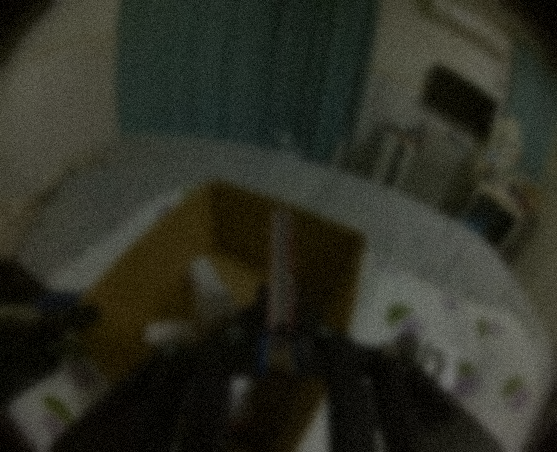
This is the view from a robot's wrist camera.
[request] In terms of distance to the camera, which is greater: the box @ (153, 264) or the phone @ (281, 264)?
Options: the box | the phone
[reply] the box
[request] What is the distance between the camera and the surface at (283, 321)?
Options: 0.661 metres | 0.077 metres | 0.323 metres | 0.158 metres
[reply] 0.077 metres
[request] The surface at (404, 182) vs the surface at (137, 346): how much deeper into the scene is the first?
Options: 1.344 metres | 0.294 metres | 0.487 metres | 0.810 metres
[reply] 1.344 metres
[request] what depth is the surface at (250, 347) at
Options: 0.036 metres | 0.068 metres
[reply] 0.068 metres
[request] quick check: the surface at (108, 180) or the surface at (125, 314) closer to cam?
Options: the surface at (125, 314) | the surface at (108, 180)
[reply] the surface at (125, 314)
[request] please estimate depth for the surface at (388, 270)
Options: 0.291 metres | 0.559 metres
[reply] 0.291 metres
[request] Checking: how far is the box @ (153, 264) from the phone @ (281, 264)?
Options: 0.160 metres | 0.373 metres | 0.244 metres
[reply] 0.160 metres
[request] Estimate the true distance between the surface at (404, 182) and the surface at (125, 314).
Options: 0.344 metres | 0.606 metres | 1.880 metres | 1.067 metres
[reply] 1.880 metres
